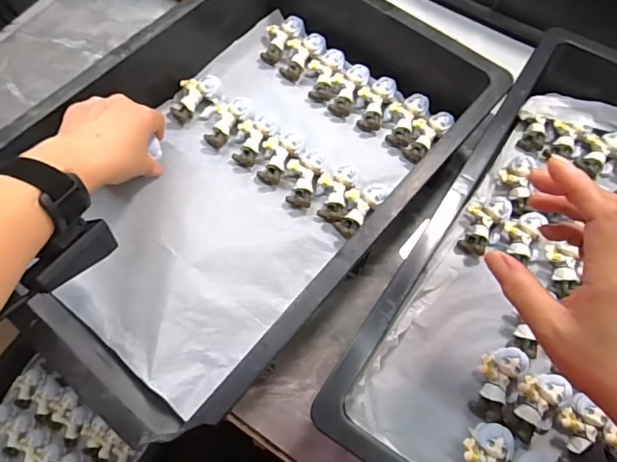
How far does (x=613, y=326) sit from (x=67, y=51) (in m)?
0.596

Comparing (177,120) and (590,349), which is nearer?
(590,349)

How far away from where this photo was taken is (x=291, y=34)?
51.7 centimetres

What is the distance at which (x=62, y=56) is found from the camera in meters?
0.533

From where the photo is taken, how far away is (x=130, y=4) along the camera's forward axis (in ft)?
1.870

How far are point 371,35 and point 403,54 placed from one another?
42 mm

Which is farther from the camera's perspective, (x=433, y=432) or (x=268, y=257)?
(x=268, y=257)

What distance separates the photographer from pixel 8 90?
0.509 metres

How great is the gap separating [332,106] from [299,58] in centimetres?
6.7

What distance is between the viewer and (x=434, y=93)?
494 mm

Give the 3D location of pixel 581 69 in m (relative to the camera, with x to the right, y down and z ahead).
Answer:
(0.277, -0.163, 0.457)

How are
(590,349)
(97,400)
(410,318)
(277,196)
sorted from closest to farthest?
(590,349)
(97,400)
(410,318)
(277,196)

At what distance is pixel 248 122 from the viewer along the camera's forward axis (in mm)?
466

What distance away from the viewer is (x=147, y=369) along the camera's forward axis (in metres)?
0.367

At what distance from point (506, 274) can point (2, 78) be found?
0.553 m

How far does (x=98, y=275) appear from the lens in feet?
1.325

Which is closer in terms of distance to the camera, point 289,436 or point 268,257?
point 289,436

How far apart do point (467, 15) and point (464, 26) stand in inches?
0.71

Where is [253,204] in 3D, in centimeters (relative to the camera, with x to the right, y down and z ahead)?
(-5.5, -2.6, 44.3)

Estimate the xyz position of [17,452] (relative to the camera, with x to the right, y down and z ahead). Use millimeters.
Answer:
(-468, 357, 706)

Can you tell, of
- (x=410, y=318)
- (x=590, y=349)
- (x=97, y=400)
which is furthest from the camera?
(x=410, y=318)

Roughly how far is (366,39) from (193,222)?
0.285 metres

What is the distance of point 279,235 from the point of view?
16.90 inches
